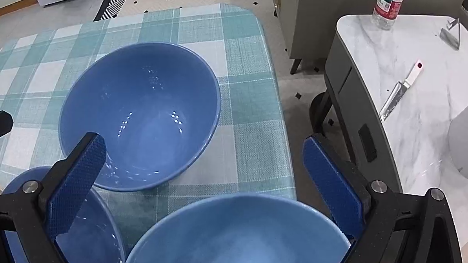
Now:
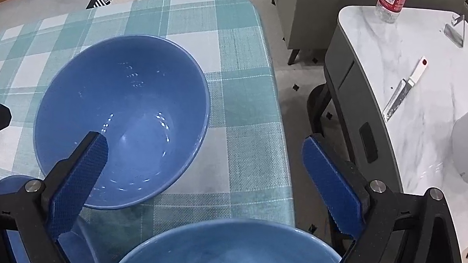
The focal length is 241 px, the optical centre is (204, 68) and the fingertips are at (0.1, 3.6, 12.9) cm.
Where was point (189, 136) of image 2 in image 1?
[200, 131]
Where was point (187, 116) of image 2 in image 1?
[198, 114]
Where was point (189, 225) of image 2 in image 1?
[201, 201]
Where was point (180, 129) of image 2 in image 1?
[192, 125]
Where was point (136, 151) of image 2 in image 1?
[150, 146]
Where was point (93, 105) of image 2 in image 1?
[111, 106]
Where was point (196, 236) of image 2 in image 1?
[207, 211]
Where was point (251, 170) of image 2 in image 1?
[257, 163]
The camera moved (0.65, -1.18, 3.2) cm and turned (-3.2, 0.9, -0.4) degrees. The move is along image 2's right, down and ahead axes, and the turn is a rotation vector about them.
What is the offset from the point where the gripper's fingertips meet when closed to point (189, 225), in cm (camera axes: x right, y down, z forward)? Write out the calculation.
Match in image 1: (201, 201)
Lens distortion: too large to triangulate
Depth ~ 12.4 cm
Right of the camera ~ -0.9 cm
Down from the camera ~ 9.5 cm
Offset = (right, down, depth) - fingertips = (-0.9, 9.5, 12.4) - (0.1, 3.6, 12.9) = (-1.0, 5.9, -0.5) cm
Between the fingers? no
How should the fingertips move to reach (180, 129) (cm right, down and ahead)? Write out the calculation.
Match in image 1: (192, 125)
Lens distortion: small
Without the rotation = (192, 125) rotated by (3.2, -0.9, 0.4) degrees = (188, 111)
Parallax in y = 111 - 129 = -18 px
Pixels from centre = 111 - 68 = 43 px
Depth = (focal length * move down - pixels from centre * move ahead) / parallax = (241 * (-1.18) - 43 * 3.2) / (-18) = (-284.38 - 137.6) / (-18) = -421.98 / (-18) = 23.4 cm
Right of the camera ~ -2.3 cm
Down from the camera ~ 6.1 cm
Offset = (right, down, depth) - fingertips = (-2.3, 6.1, 23.4) - (0.1, 3.6, 12.9) = (-2.4, 2.5, 10.5) cm
Between the fingers? no
